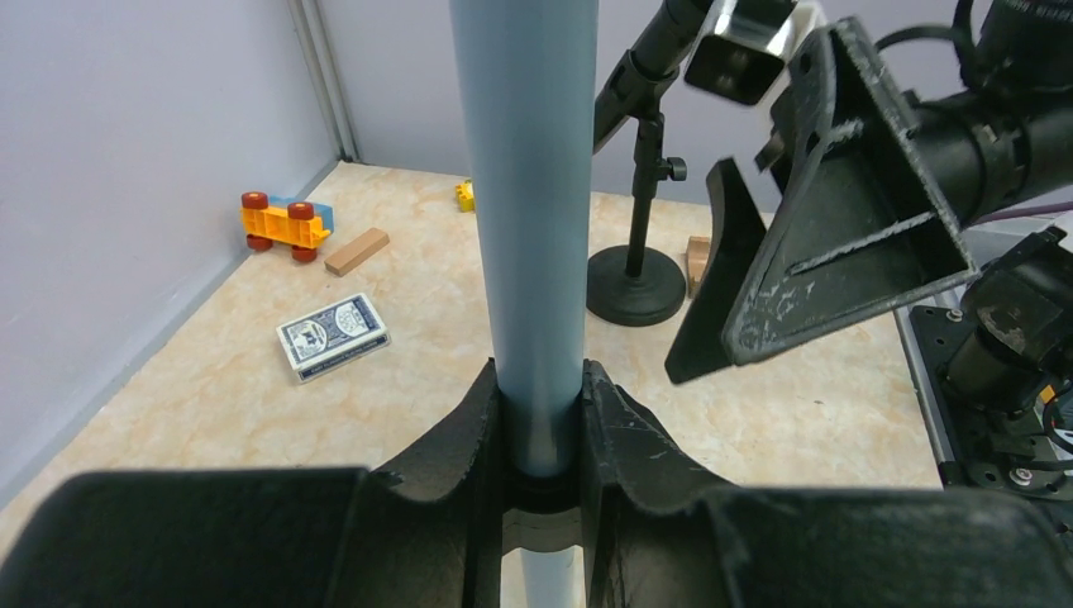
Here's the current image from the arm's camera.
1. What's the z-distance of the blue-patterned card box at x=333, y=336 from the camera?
around 51.6 cm
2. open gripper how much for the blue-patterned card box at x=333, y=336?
around 9.0 cm
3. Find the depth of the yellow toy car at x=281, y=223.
around 60.9 cm
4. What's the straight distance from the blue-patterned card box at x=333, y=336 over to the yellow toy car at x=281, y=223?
around 17.9 cm
